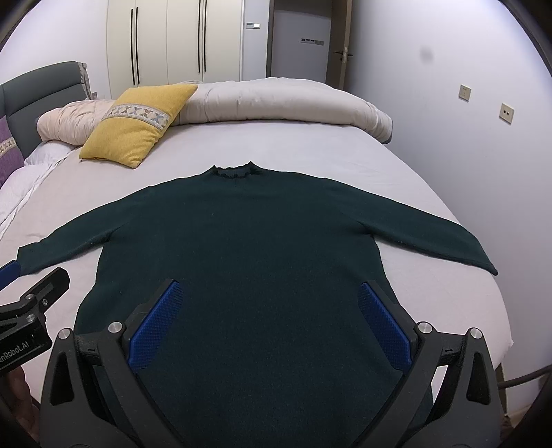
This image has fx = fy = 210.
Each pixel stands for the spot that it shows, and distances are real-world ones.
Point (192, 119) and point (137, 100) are 30.0 cm apart.
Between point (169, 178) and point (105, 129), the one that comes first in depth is point (169, 178).
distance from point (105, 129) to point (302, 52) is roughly 334.2 cm
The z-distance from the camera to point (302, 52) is 262.4 cm.
